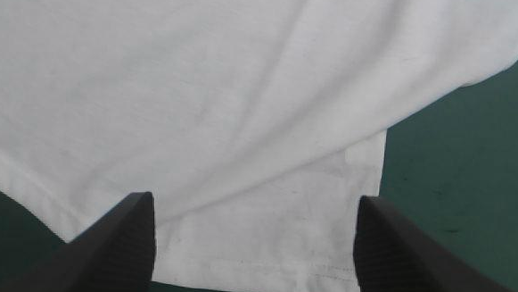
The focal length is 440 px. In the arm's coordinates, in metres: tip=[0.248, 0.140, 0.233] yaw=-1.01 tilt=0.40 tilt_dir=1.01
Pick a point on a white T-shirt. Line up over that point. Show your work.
White T-shirt: pixel (225, 65)
Where the gripper would land: (294, 164)
Error right in the picture: about -0.045 m
Error up in the picture: about 0.059 m
Picture right, in the arm's axes = (cos(yaw), sin(yaw)) = (cos(-1.01), sin(-1.01)) = (0.532, -0.847)
Picture up, in the arm's axes = (-sin(yaw), cos(yaw)) = (0.847, 0.532)
Move = error right * picture right + error up * picture up = -0.045 * (0.532, -0.847) + 0.059 * (0.847, 0.532) = (0.026, 0.070) m
Target = tip + move = (0.248, 0.140) + (0.026, 0.070) = (0.274, 0.210) m
Length of the move = sqrt(0.026^2 + 0.070^2) = 0.075 m
Lined up before the move (within 0.02 m)? 0.075 >= 0.02, so no
